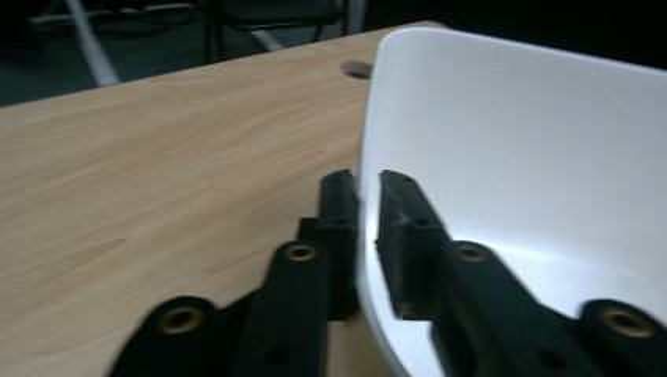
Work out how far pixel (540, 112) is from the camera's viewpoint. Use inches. About 8.0in.
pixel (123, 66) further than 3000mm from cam no
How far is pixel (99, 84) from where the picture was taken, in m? Close to 1.293m.
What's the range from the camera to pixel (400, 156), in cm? It's about 21.7cm away.
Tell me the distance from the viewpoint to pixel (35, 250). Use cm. Its depth is about 22.0cm.
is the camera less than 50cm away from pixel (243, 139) yes
